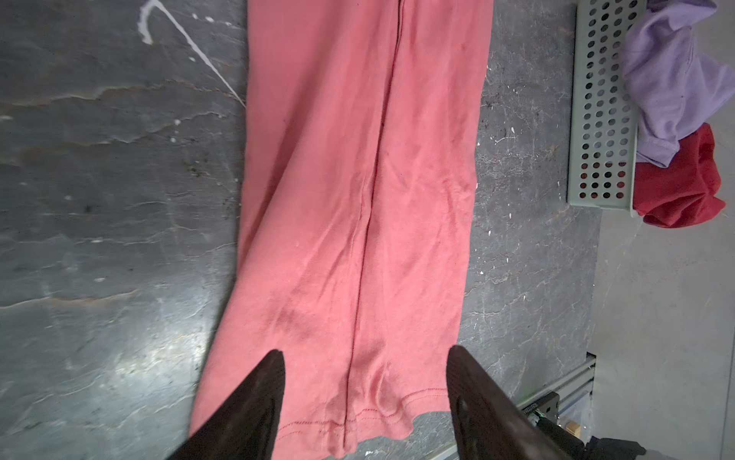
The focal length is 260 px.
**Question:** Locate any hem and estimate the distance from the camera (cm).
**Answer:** x=358, y=418, 20.4 centimetres

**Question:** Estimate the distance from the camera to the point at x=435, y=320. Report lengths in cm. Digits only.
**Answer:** 26.9

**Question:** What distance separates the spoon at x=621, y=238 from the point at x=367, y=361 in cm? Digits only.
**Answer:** Not in the image

